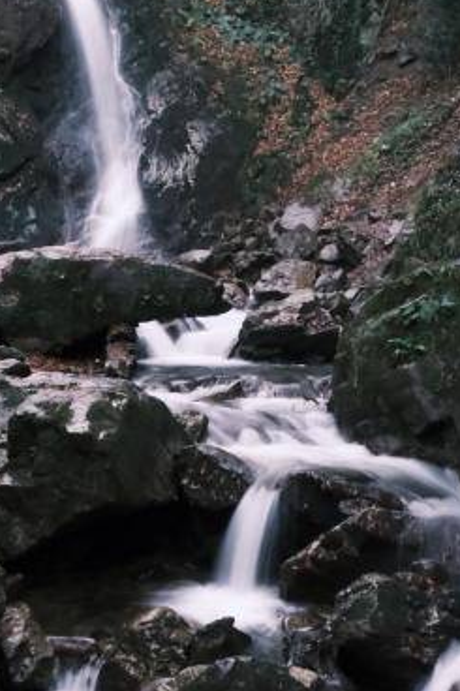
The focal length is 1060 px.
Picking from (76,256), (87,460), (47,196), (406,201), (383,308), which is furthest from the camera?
(47,196)

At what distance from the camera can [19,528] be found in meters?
7.18

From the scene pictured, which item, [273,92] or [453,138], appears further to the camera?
[273,92]

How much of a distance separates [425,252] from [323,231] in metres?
5.40

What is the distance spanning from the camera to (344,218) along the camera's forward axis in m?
15.3

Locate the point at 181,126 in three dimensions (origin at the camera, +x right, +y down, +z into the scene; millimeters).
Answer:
(-791, -3531, 17834)

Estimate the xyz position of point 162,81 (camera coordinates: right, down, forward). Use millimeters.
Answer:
(-1131, -4397, 18473)

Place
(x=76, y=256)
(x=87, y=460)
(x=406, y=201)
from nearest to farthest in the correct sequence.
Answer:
(x=87, y=460), (x=76, y=256), (x=406, y=201)

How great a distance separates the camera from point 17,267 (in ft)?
34.9

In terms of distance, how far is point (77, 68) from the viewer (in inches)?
736

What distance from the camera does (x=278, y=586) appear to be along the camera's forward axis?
7.27 metres

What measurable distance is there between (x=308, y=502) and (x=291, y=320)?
4219mm

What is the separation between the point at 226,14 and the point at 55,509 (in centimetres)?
1402

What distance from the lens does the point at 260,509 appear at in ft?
26.0

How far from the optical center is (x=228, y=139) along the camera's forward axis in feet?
57.9

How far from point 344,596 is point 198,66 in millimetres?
13677

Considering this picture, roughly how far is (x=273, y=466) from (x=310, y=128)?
34.1ft

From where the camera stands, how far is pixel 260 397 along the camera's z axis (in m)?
10.2

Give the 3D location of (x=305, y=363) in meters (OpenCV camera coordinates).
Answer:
(0.82, 0.21, 11.67)

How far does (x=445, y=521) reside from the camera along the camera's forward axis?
23.7 feet

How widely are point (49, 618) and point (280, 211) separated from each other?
10.5 meters

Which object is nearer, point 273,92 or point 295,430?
point 295,430

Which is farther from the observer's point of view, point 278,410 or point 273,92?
point 273,92
